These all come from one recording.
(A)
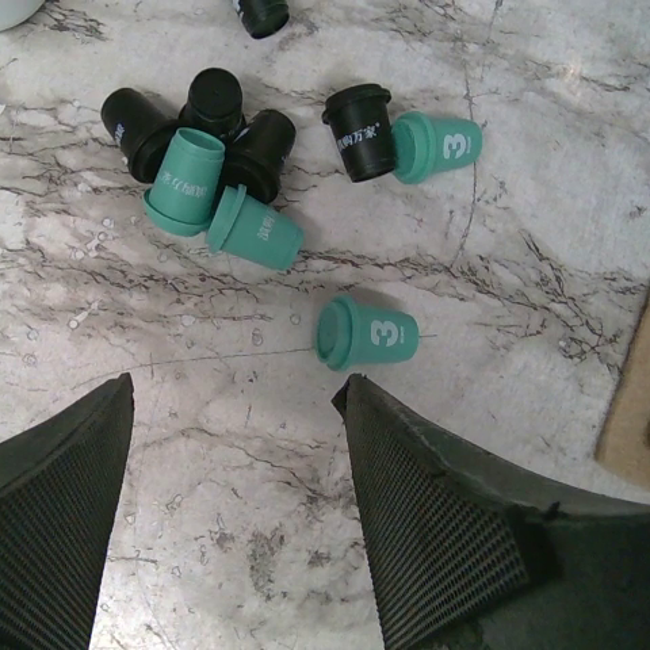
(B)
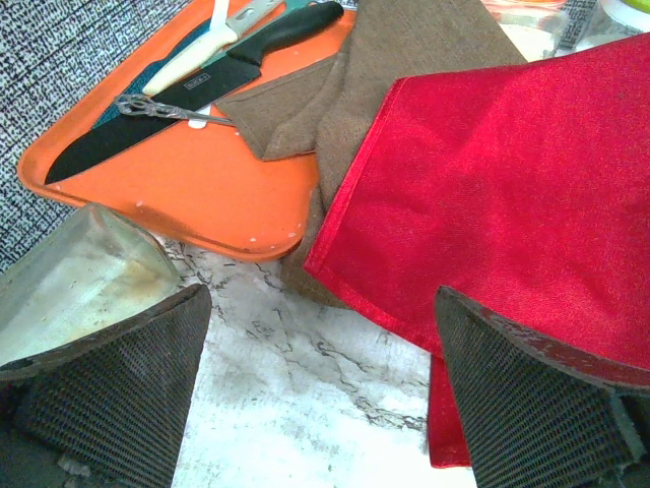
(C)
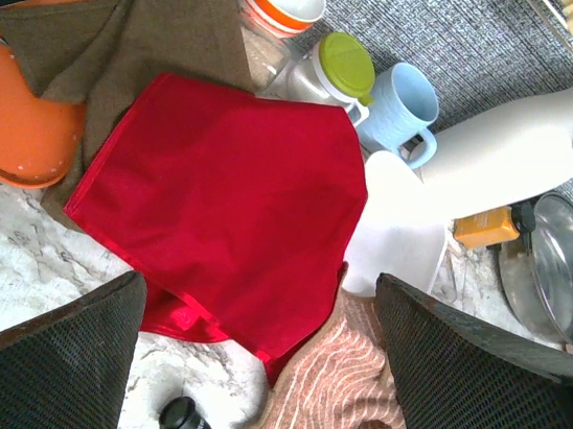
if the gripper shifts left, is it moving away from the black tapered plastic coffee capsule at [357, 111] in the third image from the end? Yes
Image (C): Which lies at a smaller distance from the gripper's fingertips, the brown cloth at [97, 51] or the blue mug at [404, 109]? The brown cloth
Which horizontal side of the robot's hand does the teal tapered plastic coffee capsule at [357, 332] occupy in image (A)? Right
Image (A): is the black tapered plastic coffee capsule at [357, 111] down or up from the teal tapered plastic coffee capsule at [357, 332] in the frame Up
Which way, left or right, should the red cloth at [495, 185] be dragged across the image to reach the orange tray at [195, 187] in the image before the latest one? Left
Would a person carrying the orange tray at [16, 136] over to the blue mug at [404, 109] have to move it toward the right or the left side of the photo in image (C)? Right
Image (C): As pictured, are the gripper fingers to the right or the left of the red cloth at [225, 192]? Right
